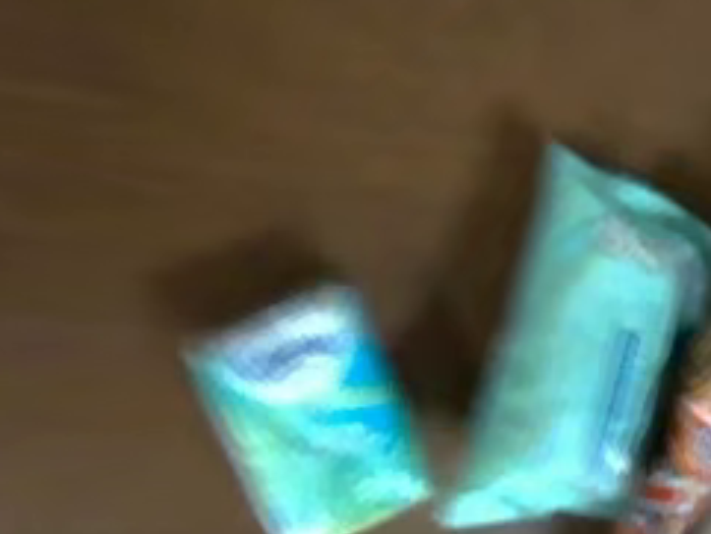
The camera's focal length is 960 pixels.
Guess how far the spot at column 373, row 267 is from the lens. Measure in centimeters. Digits only.
34.0
the depth at the spot at column 444, row 491? Measure in centimeters. Digits only.
34.6
How far does the camera sit from the spot at column 355, row 334? Measure in centimeters. Digits only.
31.1
Please tell me the depth of the spot at column 4, row 178 as seen from the camera. Measure in centimeters. Digits only.
33.2
The spot at column 320, row 441: more than 60 cm from the lens or not? (yes/no)
No.
